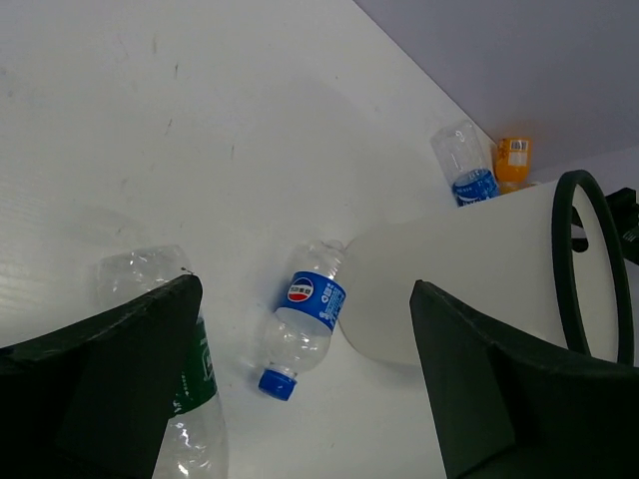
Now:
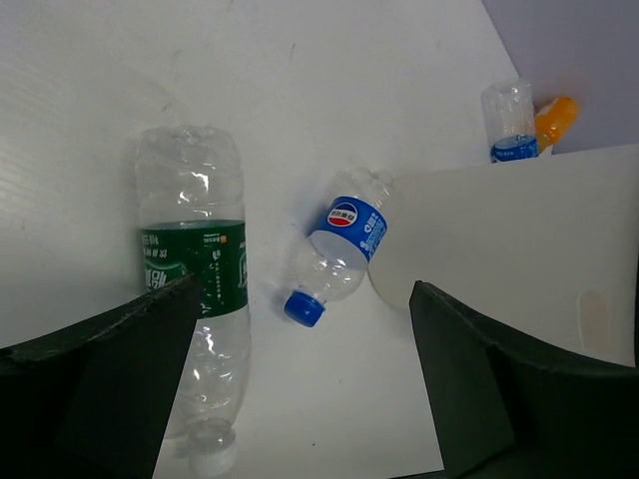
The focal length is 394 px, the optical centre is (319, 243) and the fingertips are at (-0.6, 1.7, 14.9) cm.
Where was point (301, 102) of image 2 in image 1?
[248, 193]
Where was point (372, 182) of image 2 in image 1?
[328, 251]
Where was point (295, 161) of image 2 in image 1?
[251, 247]
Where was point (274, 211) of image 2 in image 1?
[237, 296]
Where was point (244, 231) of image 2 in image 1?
[203, 327]
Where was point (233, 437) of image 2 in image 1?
out of view
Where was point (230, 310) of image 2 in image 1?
[199, 404]
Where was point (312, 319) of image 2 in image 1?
[285, 394]
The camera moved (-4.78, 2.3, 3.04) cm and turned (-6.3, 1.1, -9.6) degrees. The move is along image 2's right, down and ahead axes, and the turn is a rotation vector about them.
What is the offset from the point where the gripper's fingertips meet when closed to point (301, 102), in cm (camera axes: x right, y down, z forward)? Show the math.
In image 1: (248, 193)
Lens distortion: small
Without the rotation = (248, 193) rotated by (6.3, -1.1, 9.6) degrees = (252, 136)
Disparity in x = 252 - 301 = -49 px
Pixels from centre = 252 - 319 = -67 px
Depth = (focal length * move right - pixels from centre * move ahead) / disparity = (394 * (-4.78) - (-67) * 3.04) / (-49) = (-1883.32 - (-203.68)) / (-49) = -1679.64 / (-49) = 34.3 cm
Right of the camera = (x - centre x) * depth / focal length = (301 - 319) * 34.3 / 394 = -1.6 cm
Down from the camera = (y - centre y) * depth / focal length = (102 - 243) * 34.3 / 394 = -12.3 cm
From the fingertips = (right, down, depth) - fingertips = (-1.6, -12.3, 34.3) - (-0.6, 1.7, 14.9) = (-1.0, -14.0, 19.4) cm
Between the fingers? no
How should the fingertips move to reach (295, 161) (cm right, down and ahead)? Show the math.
In image 1: (251, 247)
Lens distortion: small
Without the rotation = (251, 247) rotated by (6.3, -1.1, 9.6) degrees = (247, 191)
Disparity in x = 247 - 295 = -48 px
Pixels from centre = 247 - 319 = -72 px
Depth = (focal length * move right - pixels from centre * move ahead) / disparity = (394 * (-4.78) - (-72) * 3.04) / (-48) = (-1883.32 - (-218.88)) / (-48) = -1664.44 / (-48) = 34.7 cm
Right of the camera = (x - centre x) * depth / focal length = (295 - 319) * 34.7 / 394 = -2.1 cm
Down from the camera = (y - centre y) * depth / focal length = (161 - 243) * 34.7 / 394 = -7.2 cm
From the fingertips = (right, down, depth) - fingertips = (-2.1, -7.2, 34.7) - (-0.6, 1.7, 14.9) = (-1.5, -8.9, 19.8) cm
Between the fingers? no
